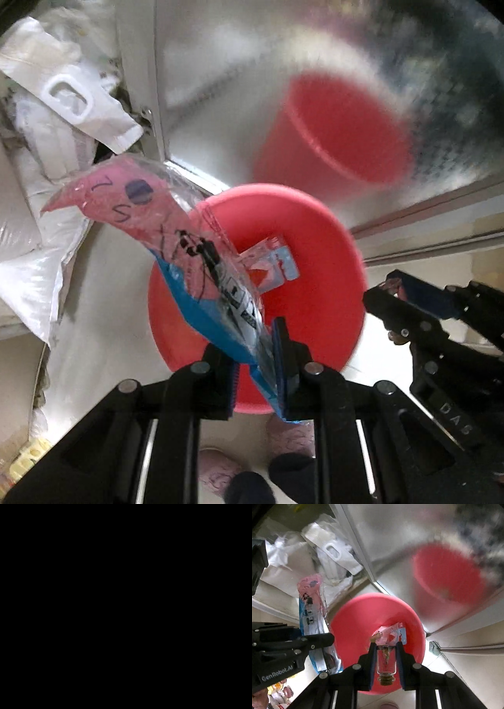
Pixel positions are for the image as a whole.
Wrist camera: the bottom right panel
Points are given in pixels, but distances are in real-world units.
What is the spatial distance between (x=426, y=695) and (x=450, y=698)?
17 mm

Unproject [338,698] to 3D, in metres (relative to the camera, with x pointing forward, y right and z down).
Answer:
(0.041, -0.022, 0.048)

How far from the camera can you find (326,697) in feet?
0.137

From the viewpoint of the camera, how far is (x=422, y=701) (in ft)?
0.122

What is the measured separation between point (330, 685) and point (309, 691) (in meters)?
0.015

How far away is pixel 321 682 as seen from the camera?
0.050 meters

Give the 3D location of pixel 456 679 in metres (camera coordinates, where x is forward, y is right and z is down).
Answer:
(0.047, 0.052, 0.047)

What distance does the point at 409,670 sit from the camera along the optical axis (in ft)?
0.223

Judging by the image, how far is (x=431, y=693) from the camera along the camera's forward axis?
4.0cm

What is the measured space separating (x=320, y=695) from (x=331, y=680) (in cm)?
1.6

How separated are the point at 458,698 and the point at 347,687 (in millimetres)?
67

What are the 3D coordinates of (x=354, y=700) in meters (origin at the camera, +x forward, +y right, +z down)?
(0.043, -0.014, 0.050)

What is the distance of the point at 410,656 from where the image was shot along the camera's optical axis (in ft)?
0.274

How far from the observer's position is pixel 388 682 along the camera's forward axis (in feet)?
0.278

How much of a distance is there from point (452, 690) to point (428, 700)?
1.9 centimetres

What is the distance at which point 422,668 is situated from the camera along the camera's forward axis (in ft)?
0.207

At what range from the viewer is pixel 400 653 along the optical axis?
87 mm
